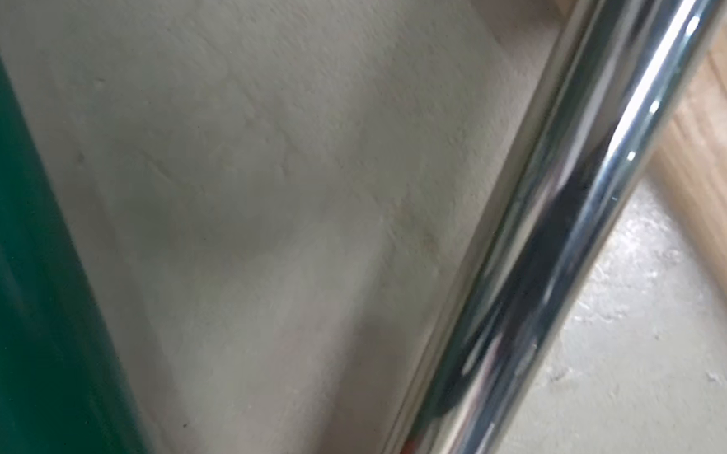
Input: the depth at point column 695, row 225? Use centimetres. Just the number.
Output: 11.0
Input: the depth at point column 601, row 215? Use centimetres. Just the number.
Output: 9.1
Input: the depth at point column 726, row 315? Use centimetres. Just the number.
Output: 13.1
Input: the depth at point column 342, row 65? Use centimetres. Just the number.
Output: 12.4
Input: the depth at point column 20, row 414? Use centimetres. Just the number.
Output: 12.1
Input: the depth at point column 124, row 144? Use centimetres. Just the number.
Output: 13.9
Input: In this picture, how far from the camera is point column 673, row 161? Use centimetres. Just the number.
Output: 10.3
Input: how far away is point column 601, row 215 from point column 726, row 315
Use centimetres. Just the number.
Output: 7.1
